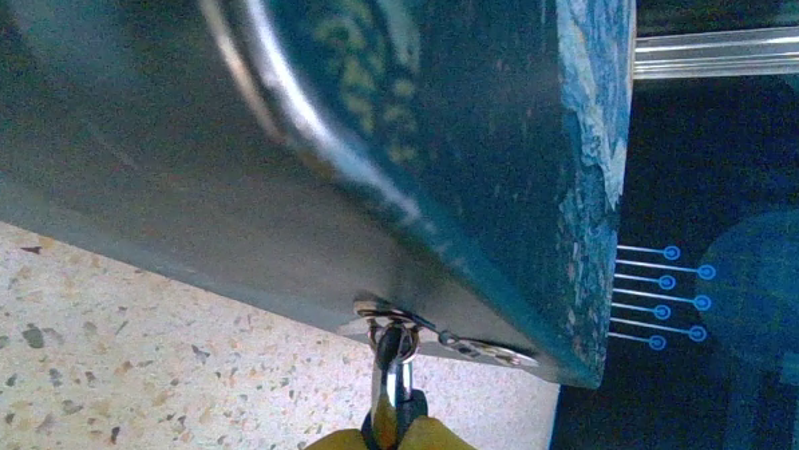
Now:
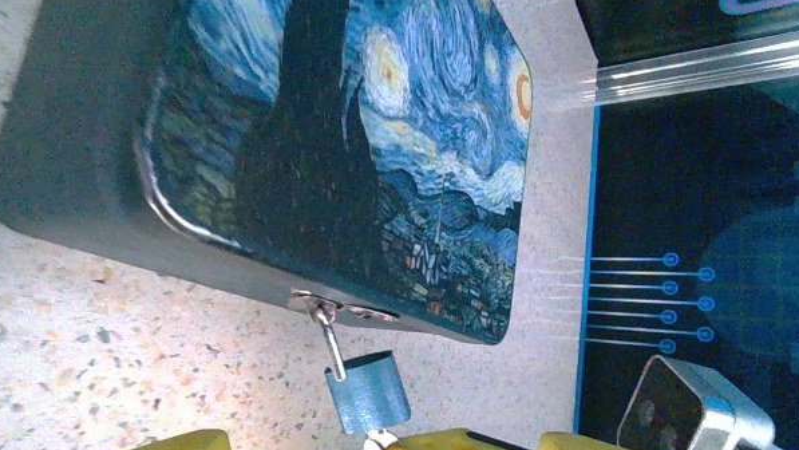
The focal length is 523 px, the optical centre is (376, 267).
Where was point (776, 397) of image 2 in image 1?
[760, 406]
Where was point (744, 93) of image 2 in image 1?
[772, 84]
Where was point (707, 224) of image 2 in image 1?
[714, 220]
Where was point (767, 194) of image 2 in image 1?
[780, 195]
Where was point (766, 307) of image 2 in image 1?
[764, 312]
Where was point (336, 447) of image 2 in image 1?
out of view
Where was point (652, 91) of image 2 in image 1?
[673, 72]
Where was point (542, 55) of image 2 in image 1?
hidden
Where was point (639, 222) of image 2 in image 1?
[642, 211]
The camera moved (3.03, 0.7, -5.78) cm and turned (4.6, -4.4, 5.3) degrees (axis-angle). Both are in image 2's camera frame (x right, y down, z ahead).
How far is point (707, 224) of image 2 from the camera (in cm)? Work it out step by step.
Match in image 1: (714, 220)
Lens distortion: small
Without the rotation = (714, 220) rotated by (-4.6, 4.4, -5.3) degrees = (767, 226)
Shift in x = 767 - 707 = 60 px
Pixels from centre = 767 - 376 = 391 px
Depth = (focal length * move right - pixels from centre * move ahead) / shift = (523 * 3.03 - 391 * (-5.78)) / 60 = (1584.69 - (-2259.98)) / 60 = 3844.67 / 60 = 64.1 cm
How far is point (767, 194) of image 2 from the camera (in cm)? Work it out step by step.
Match in image 1: (780, 195)
Lens distortion: small
Without the rotation = (780, 195) rotated by (-4.6, 4.4, -5.3) degrees = (836, 193)
Shift in x = 836 - 767 = 69 px
Pixels from centre = 836 - 376 = 460 px
Depth = (focal length * move right - pixels from centre * move ahead) / shift = (523 * 3.03 - 460 * (-5.78)) / 69 = (1584.69 - (-2658.8)) / 69 = 4243.49 / 69 = 61.5 cm
